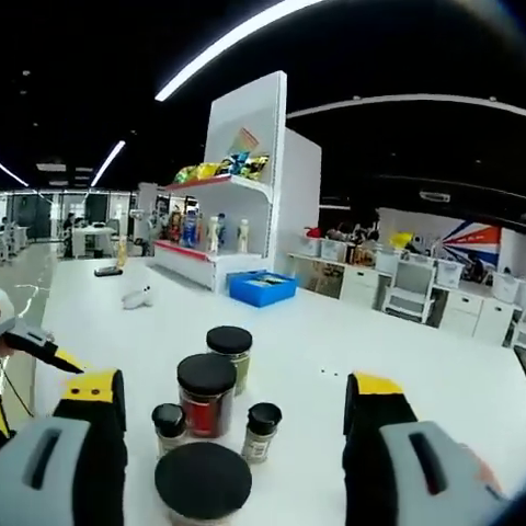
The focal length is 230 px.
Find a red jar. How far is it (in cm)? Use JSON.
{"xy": [206, 392], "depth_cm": 26.3}
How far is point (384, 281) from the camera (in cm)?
202.1
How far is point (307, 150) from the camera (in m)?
3.139
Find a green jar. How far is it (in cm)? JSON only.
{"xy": [230, 353], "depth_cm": 37.1}
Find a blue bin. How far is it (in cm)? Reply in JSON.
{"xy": [263, 287], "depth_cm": 89.2}
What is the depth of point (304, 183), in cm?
317.3
